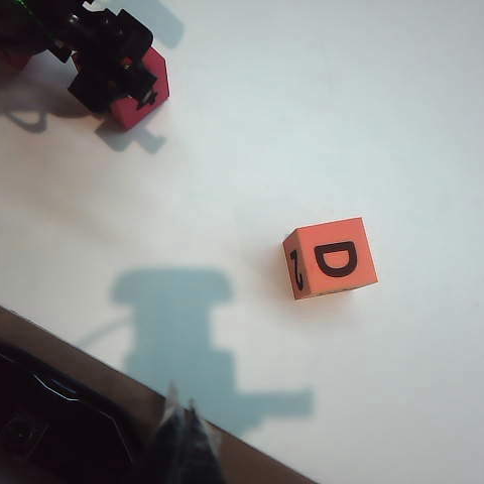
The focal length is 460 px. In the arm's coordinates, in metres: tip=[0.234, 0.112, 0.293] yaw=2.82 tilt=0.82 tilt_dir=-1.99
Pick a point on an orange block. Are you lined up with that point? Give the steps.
Orange block: pixel (329, 257)
Going straight down, the gripper lands at: (182, 377)
Error right in the picture: about 0.104 m
Error up in the picture: about 0.087 m
Picture right, in the arm's axes = (cos(yaw), sin(yaw)) = (cos(2.82), sin(2.82)) = (-0.949, 0.316)
Picture up, in the arm's axes = (-sin(yaw), cos(yaw)) = (-0.316, -0.949)
Move = error right * picture right + error up * picture up = 0.104 * (-0.949, 0.316) + 0.087 * (-0.316, -0.949) = (-0.126, -0.050) m
Target = tip + move = (0.234, 0.112) + (-0.126, -0.050) = (0.108, 0.062) m
Distance to move = sqrt((-0.126)^2 + (-0.050)^2) = 0.136 m
Lined up (within 0.02 m)? 0.136 >= 0.02, so no
